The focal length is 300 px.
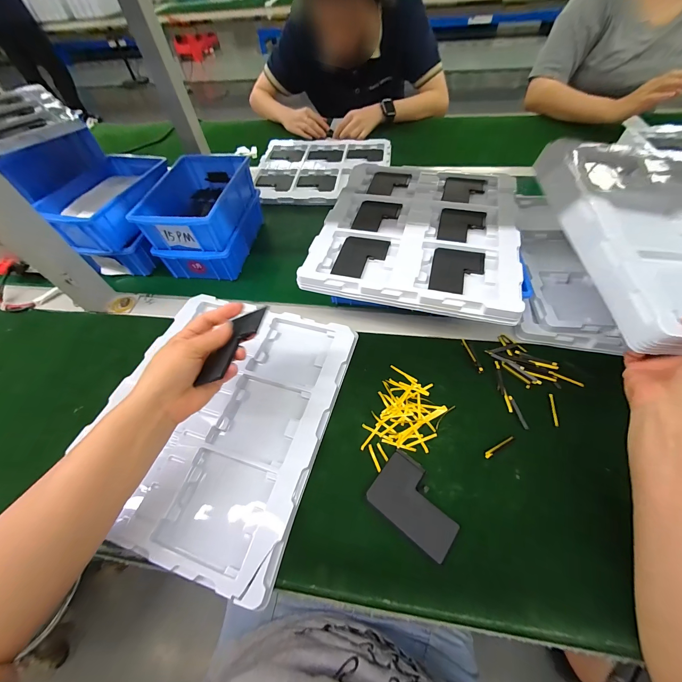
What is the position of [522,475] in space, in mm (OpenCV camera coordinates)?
(192, 142, 319)

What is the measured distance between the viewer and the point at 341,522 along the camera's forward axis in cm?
30.5

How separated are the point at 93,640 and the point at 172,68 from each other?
1.40m

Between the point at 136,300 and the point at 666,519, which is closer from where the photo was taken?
the point at 666,519

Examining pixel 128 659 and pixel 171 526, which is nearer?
pixel 171 526

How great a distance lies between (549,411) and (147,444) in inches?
16.94

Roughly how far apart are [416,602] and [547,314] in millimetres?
367

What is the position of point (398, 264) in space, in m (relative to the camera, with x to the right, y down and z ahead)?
(0.077, -0.102, 0.399)

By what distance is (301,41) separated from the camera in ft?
2.56

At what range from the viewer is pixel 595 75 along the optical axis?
2.711 ft

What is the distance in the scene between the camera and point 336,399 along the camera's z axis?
383 millimetres

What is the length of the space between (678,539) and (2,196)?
0.74m

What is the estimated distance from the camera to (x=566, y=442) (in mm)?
330

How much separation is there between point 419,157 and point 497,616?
0.85 meters

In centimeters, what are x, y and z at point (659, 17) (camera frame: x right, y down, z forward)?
(81.8, -83.0, 76.0)

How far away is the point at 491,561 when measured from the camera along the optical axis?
0.28 metres

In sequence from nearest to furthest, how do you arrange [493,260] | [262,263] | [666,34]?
1. [493,260]
2. [262,263]
3. [666,34]

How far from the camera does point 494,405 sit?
0.36 m

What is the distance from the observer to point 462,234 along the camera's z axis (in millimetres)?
434

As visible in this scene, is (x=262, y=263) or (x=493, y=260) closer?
(x=493, y=260)

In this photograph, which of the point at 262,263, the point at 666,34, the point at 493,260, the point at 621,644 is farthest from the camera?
the point at 666,34

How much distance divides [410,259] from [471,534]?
318 mm

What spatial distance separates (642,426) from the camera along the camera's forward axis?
27.3 cm
